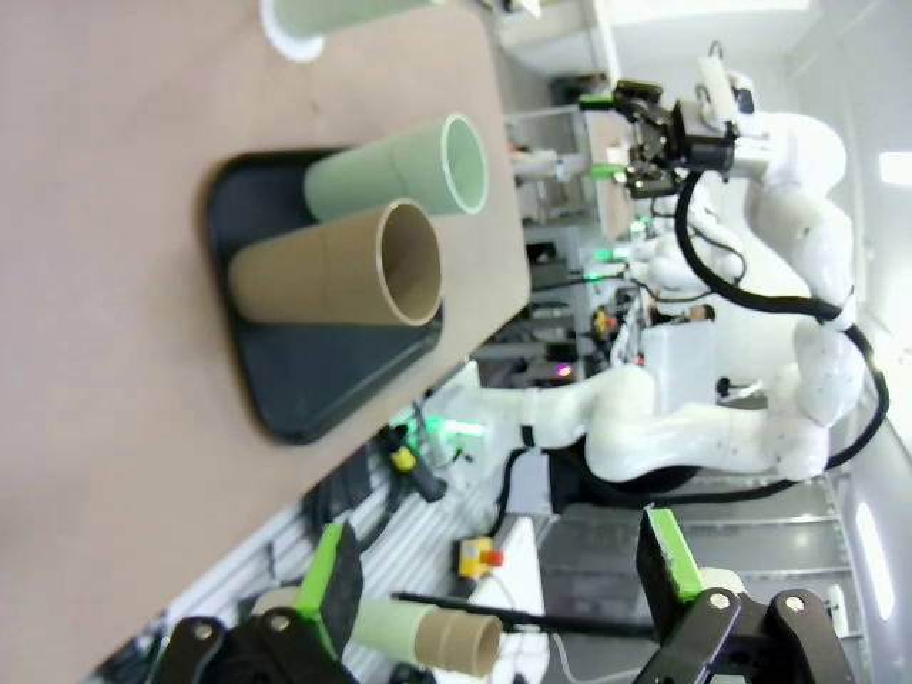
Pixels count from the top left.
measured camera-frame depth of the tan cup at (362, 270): 31.6 cm.
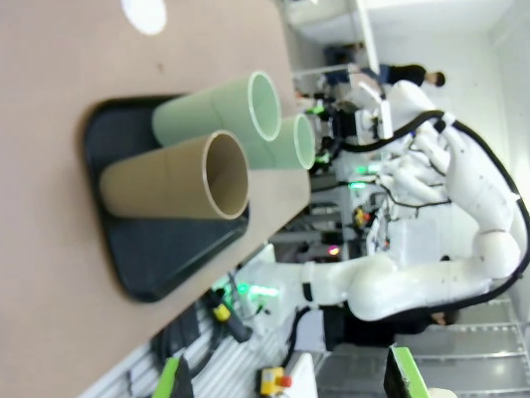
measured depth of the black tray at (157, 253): 48.0 cm.
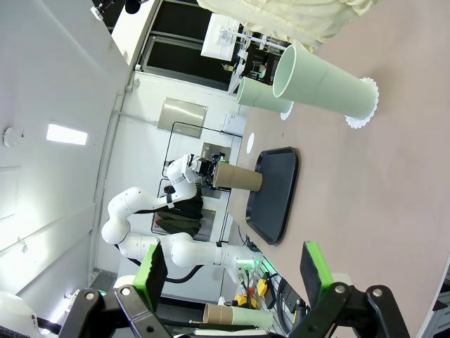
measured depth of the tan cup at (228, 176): 83.0 cm.
